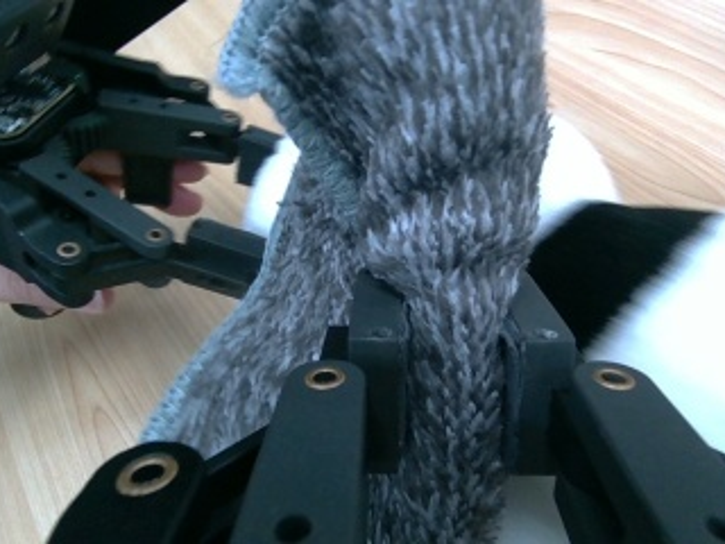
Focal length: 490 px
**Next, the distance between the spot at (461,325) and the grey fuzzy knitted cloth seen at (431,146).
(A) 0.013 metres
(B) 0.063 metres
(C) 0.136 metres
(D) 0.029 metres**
D

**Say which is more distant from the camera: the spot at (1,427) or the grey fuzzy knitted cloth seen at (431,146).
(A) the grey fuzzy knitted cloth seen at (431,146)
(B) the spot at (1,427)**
B

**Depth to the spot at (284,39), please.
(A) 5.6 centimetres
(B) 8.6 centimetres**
B

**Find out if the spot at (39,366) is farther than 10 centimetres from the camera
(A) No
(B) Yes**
B

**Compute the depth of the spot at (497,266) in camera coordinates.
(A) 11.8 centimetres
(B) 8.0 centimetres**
B

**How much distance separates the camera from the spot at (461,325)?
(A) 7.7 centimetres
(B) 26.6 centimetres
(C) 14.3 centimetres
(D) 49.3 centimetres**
A

